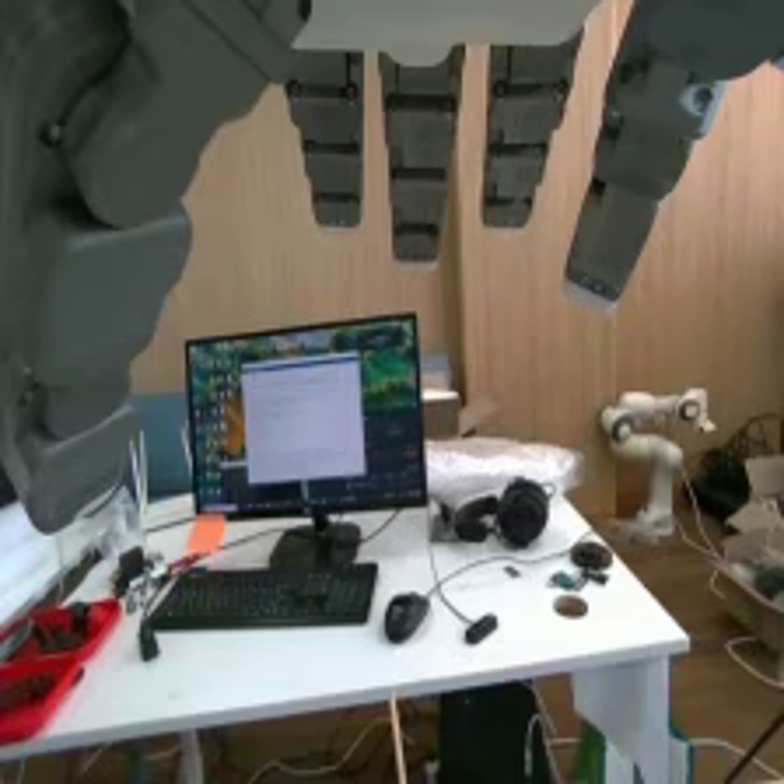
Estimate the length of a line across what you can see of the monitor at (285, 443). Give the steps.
Actual size ~ 52.9 cm
Endpoints: (194, 449), (422, 436)
Size in the image = sqrt((422 - 194)**2 + (449 - 436)**2) = 228 px
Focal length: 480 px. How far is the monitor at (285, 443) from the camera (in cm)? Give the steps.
Depth = focal length * actual size / size in the image = 480 * 52.9 / 228 = 111.4 cm
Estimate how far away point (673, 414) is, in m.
2.55
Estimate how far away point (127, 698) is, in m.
0.77
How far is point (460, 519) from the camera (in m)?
1.10
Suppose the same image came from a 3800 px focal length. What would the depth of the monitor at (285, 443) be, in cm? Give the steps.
Depth = focal length * actual size / size in the image = 3800 * 52.9 / 228 = 881.7 cm
